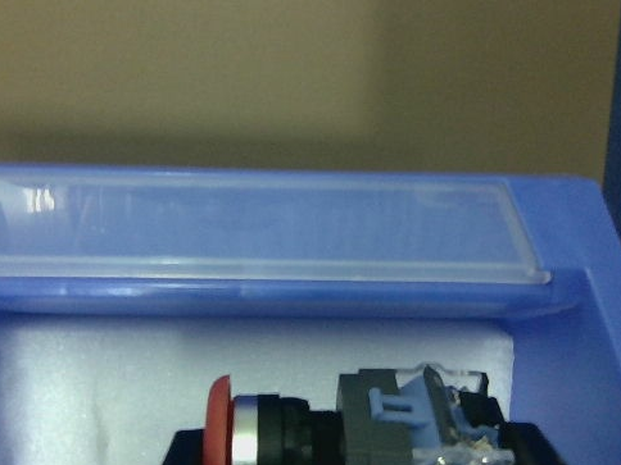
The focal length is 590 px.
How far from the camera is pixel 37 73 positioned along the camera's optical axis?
8.23 inches

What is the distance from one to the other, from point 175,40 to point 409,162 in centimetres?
9.5

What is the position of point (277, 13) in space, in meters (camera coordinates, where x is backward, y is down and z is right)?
(-0.210, -0.077, -0.012)

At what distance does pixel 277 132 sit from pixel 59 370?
0.110 m

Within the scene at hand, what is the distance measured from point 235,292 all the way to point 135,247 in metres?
0.029

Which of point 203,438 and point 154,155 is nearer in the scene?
point 203,438

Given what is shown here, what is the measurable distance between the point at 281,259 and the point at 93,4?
12.1cm

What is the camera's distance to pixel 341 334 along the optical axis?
200mm

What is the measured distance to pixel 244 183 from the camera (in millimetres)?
171

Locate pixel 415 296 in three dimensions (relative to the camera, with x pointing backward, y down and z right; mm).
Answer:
(-158, 17, 28)

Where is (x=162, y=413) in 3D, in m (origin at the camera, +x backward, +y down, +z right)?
(-0.199, 0.061, -0.050)

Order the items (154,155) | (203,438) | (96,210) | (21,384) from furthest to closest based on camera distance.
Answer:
(154,155)
(21,384)
(96,210)
(203,438)

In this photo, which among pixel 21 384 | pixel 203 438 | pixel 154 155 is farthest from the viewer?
pixel 154 155

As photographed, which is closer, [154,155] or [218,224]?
[218,224]

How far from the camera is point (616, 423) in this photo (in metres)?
0.145

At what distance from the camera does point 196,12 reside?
0.209 metres

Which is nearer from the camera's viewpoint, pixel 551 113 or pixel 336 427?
pixel 336 427

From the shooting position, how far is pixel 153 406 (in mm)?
198

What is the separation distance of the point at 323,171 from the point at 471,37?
0.071 m

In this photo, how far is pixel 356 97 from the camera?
216 mm

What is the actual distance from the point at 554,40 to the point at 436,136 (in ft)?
0.178

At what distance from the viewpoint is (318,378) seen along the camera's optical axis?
0.659 feet

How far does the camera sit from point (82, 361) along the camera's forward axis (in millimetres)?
195
